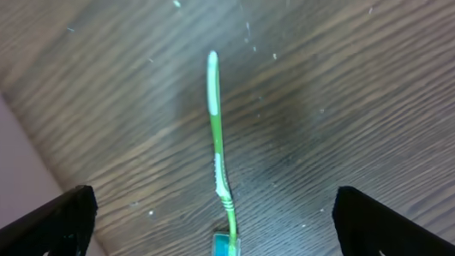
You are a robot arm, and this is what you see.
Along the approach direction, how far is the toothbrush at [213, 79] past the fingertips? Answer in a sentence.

Only counting the approach direction, the toothbrush at [213, 79] is forward of the fingertip plane by 14 cm.

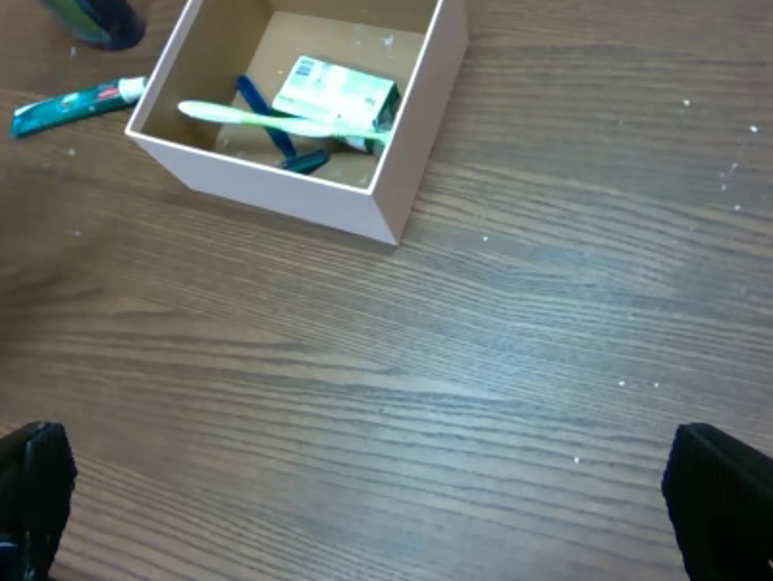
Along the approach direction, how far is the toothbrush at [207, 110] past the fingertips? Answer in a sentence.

Only counting the approach direction, the toothbrush at [207, 110] is forward of the fingertip plane by 39 cm.

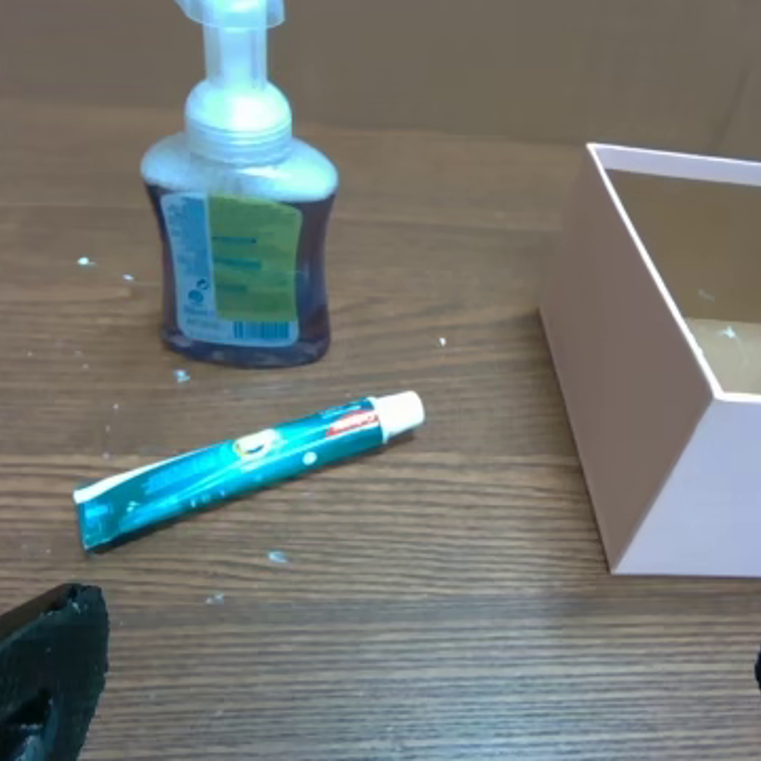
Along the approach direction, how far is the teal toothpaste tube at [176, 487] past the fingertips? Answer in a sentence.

Only counting the approach direction, the teal toothpaste tube at [176, 487] is forward of the fingertip plane by 15 cm.

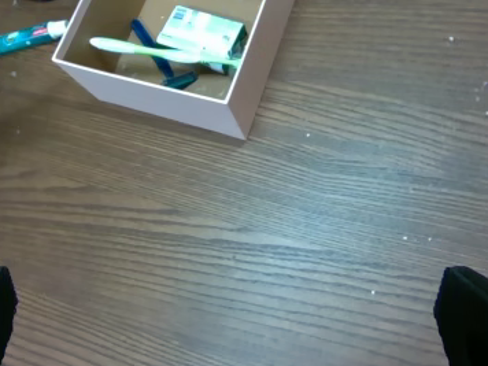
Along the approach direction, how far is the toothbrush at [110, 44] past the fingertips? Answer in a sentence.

Only counting the approach direction, the toothbrush at [110, 44] is forward of the fingertip plane by 39 cm.

